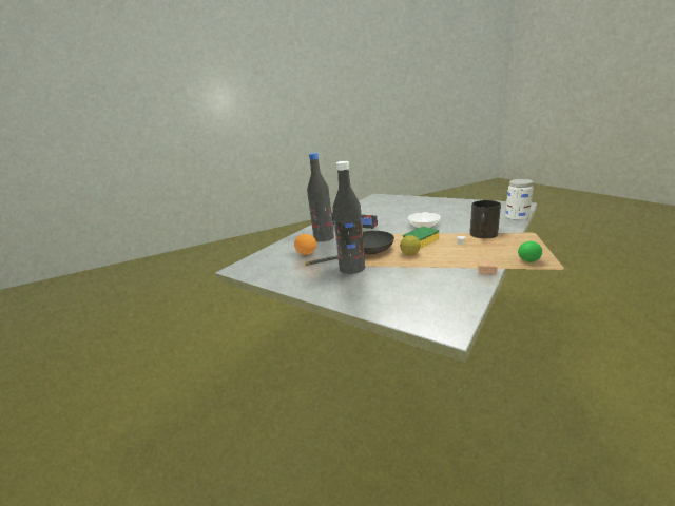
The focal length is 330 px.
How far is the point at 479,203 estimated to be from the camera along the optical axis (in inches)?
42.44

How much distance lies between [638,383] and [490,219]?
1.011 metres

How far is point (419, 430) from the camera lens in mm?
1218

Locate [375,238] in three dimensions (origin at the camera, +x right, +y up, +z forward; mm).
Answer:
(130, 48, 1096)

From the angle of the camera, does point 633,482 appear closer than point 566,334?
Yes

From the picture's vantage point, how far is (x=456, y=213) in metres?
1.302

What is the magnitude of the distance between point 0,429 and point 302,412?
4.384 ft

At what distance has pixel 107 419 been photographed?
1418mm

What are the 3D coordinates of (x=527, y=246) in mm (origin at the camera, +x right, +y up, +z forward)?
(495, 18, 847)

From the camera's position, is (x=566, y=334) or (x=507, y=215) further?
(x=566, y=334)

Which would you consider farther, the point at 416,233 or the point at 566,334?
the point at 566,334

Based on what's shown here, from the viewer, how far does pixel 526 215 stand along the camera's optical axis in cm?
115.0

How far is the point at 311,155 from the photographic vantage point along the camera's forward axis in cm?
106.8

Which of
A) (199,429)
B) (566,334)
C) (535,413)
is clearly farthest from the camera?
(566,334)

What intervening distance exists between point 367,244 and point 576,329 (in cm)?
129.7

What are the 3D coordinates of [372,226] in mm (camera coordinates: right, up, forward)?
(134, 102, 1233)

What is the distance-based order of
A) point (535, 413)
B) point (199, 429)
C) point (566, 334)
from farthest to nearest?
point (566, 334) → point (199, 429) → point (535, 413)

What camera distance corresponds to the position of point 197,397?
58.09 inches

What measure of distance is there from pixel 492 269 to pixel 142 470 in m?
1.380

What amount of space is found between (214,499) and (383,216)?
3.831 ft

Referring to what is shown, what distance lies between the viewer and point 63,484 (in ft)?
3.829

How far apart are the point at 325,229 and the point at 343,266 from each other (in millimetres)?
269

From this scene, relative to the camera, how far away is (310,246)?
40.88 inches
